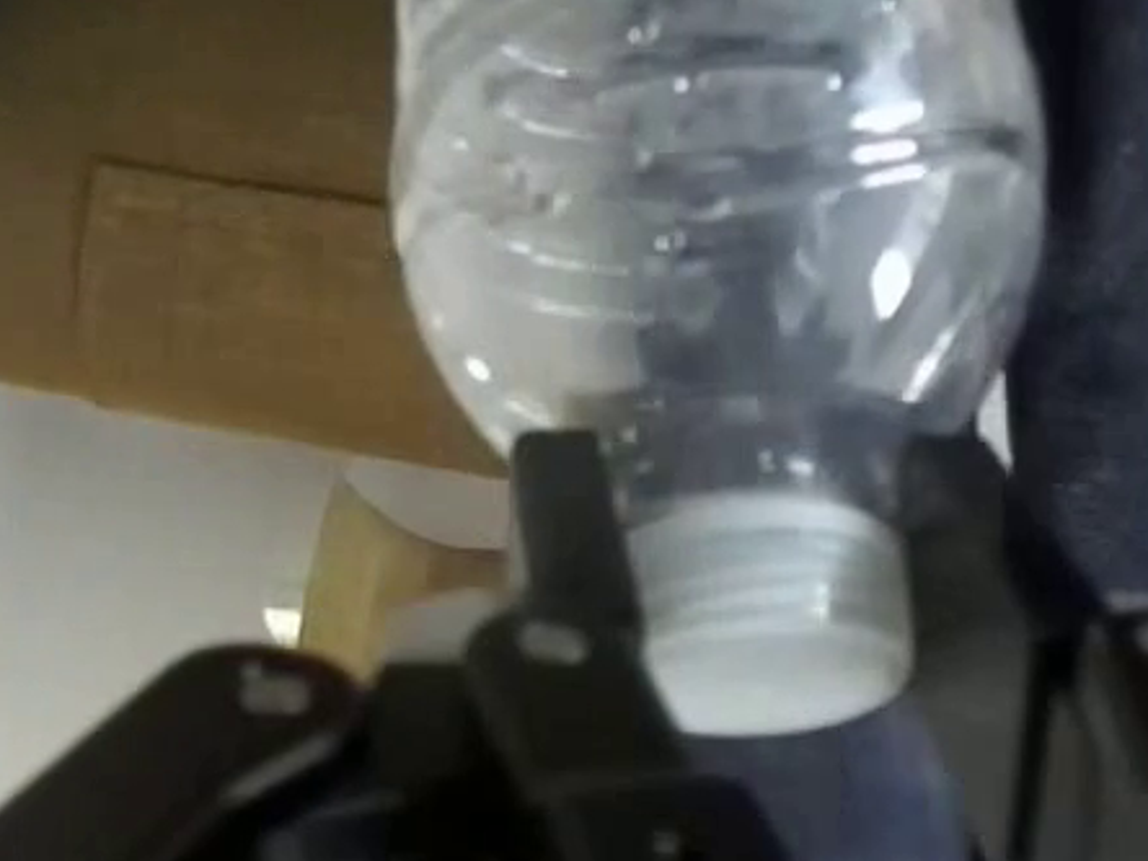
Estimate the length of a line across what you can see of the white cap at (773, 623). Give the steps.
Actual size ≈ 2.2 cm
Endpoints: (759, 492), (785, 734)
Apparent size = √((785 − 759)² + (734 − 492)²) = 243 px
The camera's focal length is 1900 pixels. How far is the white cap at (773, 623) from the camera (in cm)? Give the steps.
Depth = focal length × actual size / apparent size = 1900 × 2.2 / 243 = 17.2 cm
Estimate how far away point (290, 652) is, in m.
0.123
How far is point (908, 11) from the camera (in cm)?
17.1
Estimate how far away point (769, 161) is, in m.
0.169
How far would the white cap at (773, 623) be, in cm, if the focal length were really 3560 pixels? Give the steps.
Depth = focal length × actual size / apparent size = 3560 × 2.2 / 243 = 32.2 cm
